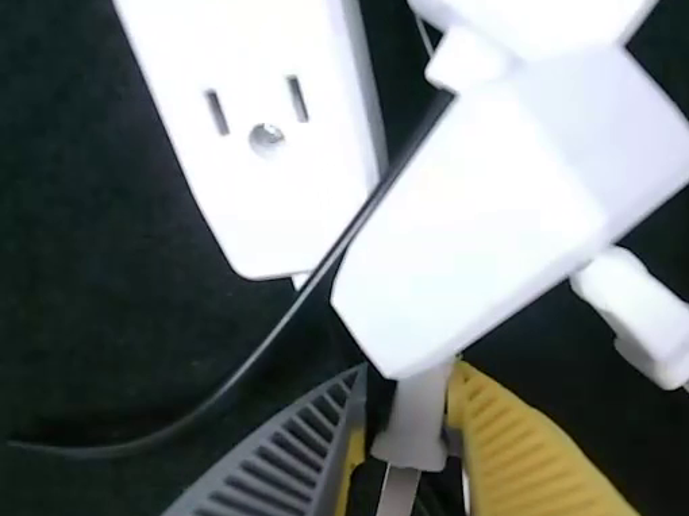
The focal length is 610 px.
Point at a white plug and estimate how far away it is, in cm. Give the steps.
Location: (408, 431)
Edge pixels: (372, 444), (446, 448)
Span in pixels = √((446 − 372)² + (448 − 444)²) = 74 px
Real span ≈ 1.5 cm
Distance = focal length × real span ÷ span in pixels = 610 × 1.5 ÷ 74 = 12.4 cm
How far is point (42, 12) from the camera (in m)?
0.126
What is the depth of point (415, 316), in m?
0.100
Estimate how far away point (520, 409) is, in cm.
11.3
